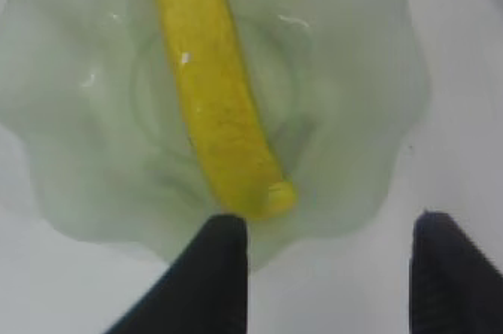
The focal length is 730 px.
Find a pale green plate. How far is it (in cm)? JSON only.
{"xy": [75, 75], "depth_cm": 39.1}
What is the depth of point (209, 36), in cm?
38.4
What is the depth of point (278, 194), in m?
0.31
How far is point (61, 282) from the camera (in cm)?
36.6
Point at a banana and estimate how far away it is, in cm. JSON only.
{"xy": [242, 169], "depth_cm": 35.0}
